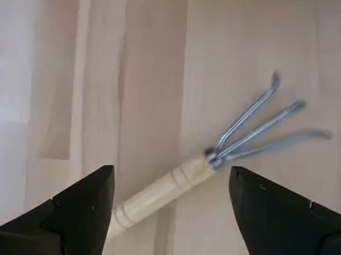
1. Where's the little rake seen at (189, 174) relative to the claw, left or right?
Right.
